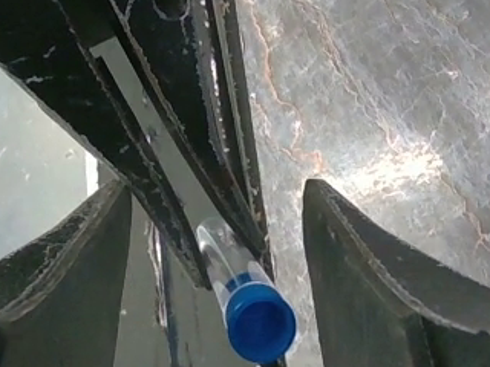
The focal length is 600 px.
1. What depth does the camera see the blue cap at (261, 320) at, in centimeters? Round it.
11 centimeters
